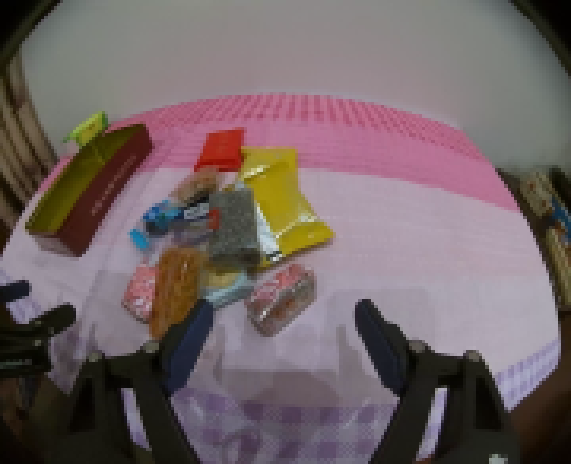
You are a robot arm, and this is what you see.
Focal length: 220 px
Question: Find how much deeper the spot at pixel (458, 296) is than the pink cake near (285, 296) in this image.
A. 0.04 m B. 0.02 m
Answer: B

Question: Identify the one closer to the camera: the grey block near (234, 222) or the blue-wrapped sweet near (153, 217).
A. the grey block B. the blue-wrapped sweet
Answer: A

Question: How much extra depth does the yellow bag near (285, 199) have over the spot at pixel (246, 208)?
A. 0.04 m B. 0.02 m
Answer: A

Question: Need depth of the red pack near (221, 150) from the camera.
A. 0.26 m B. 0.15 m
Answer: A

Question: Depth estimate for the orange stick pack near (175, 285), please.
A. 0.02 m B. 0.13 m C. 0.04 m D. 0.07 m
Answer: B

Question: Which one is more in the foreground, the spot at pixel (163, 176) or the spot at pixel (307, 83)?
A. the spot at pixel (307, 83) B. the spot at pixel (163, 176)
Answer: B

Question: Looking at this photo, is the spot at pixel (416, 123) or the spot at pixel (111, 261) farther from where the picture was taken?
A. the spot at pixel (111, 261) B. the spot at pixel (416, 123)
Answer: B

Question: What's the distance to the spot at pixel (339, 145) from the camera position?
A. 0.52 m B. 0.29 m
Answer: B

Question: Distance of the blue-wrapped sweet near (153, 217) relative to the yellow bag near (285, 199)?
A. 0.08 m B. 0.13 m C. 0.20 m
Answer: B

